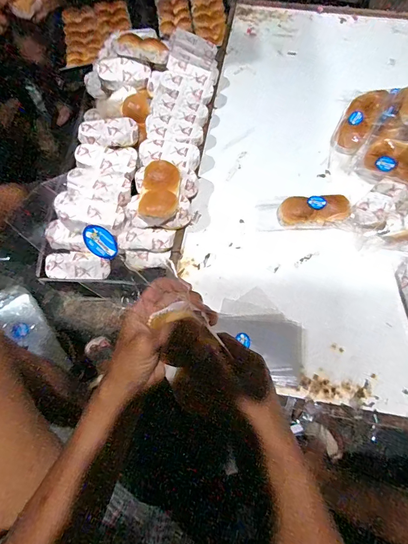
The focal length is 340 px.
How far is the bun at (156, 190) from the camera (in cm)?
69.7
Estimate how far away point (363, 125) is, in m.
0.778
